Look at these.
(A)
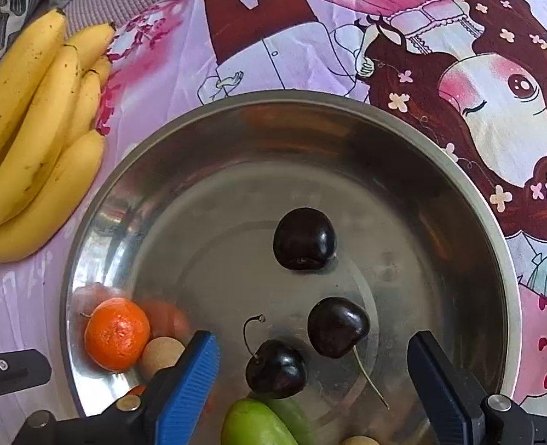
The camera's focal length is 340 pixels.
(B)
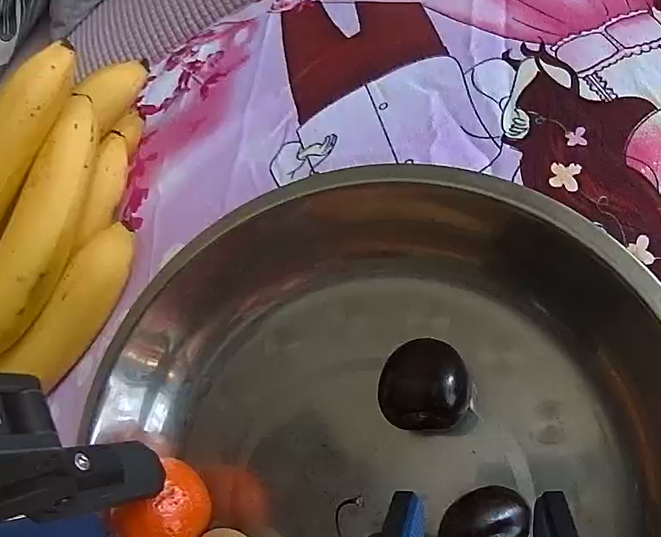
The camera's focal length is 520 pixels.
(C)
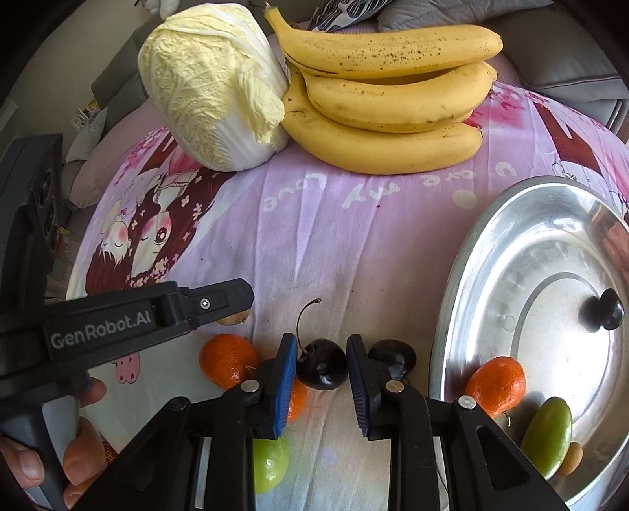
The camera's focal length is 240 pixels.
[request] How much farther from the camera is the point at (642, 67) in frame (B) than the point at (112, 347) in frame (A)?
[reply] 4.4 centimetres
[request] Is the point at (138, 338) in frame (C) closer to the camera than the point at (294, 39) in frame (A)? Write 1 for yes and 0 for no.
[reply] 1
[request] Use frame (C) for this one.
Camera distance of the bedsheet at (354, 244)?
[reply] about 16.1 centimetres
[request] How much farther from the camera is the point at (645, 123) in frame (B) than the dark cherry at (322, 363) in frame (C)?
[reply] 5.8 centimetres
